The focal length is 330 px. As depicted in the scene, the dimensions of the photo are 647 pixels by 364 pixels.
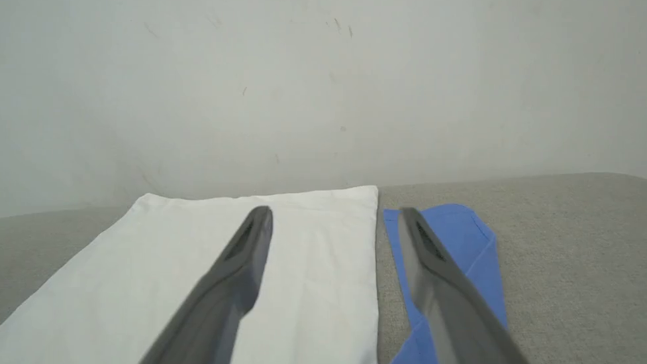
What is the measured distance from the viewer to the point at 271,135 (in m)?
0.568

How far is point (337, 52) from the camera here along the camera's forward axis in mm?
500

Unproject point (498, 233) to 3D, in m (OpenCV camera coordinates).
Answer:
(0.190, 0.055, 0.343)

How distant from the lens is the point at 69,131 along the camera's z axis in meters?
0.580

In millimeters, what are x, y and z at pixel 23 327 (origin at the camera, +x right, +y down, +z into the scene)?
(-273, 132, 291)

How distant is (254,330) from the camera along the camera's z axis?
261mm

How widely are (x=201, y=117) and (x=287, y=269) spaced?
34.6 cm

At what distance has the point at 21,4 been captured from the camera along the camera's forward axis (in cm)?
48.8

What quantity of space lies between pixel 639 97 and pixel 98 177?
0.956m

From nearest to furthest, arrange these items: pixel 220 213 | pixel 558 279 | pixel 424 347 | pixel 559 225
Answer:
pixel 424 347, pixel 558 279, pixel 559 225, pixel 220 213

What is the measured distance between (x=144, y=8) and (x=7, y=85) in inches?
11.02

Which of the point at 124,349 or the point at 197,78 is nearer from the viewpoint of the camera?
the point at 124,349

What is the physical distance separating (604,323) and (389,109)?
1.302 feet

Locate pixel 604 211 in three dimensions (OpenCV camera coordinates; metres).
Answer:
(0.322, 0.033, 0.351)

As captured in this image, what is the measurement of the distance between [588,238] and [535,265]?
0.078 meters

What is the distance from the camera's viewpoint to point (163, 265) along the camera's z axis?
14.00 inches

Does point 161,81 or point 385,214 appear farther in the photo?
point 161,81

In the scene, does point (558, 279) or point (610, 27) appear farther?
point (610, 27)

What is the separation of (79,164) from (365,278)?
58.5cm

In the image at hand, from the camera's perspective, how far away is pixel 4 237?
47.6 cm

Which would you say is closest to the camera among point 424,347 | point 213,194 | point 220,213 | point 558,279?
point 424,347

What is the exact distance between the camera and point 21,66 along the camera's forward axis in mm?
531

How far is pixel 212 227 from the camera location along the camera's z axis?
41.9cm
